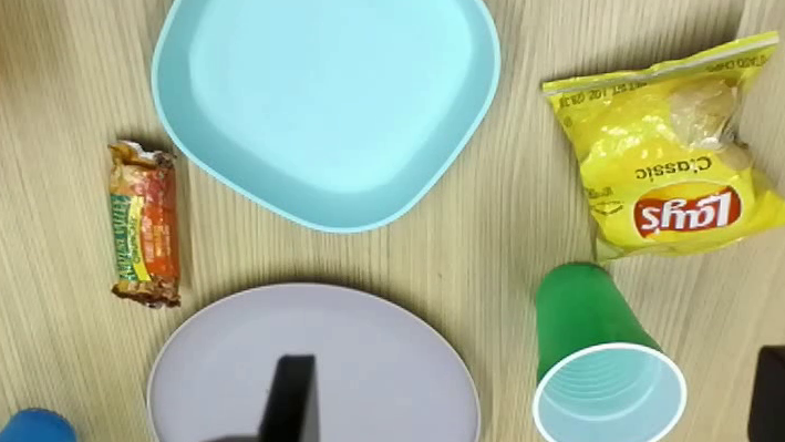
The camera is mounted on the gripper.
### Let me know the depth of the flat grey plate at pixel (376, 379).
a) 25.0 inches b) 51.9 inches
a

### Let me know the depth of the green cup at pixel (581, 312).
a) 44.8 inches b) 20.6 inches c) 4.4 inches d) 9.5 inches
b

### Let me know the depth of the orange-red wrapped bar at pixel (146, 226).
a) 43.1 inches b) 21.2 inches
b

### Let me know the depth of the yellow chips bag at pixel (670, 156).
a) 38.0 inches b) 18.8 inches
b

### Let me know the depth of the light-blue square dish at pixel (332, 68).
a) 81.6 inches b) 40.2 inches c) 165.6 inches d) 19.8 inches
d

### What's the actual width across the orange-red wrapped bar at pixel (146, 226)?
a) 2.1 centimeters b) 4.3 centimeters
b

